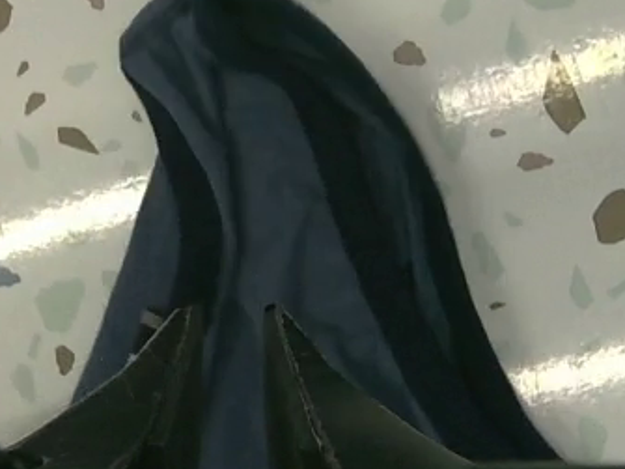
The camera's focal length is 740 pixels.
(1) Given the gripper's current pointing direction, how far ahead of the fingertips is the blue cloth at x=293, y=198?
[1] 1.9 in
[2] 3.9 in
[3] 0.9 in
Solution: 2
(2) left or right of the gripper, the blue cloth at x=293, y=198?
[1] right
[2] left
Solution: 1
